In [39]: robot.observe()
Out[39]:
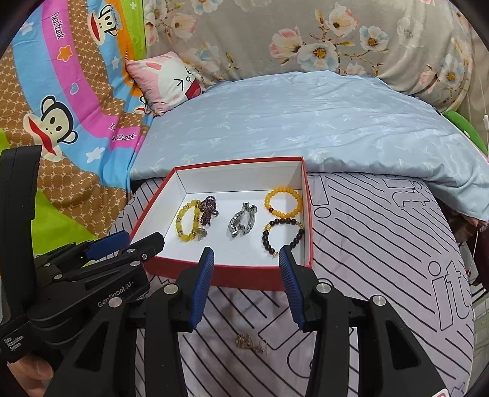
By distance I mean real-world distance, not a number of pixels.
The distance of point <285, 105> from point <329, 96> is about 20.6 centimeters.
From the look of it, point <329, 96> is 59.9 centimeters from the camera.
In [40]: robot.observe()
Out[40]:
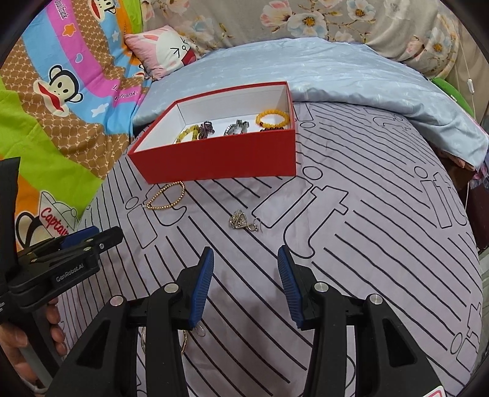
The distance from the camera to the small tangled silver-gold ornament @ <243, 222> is 20.3 centimeters.
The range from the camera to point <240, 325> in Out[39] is 18.3 centimeters.
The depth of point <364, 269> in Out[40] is 14.4 centimeters.
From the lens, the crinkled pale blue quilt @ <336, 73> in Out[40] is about 37.0 centimeters away.
